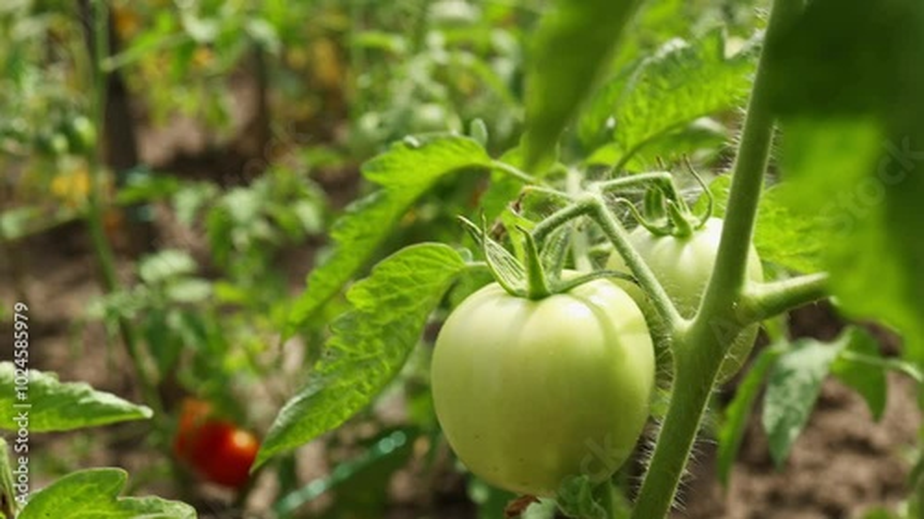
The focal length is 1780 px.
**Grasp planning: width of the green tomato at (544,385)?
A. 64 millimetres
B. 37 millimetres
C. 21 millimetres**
A.

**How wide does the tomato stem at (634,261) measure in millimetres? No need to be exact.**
4 millimetres

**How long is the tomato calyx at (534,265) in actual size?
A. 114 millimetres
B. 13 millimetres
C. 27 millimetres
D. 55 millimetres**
D.

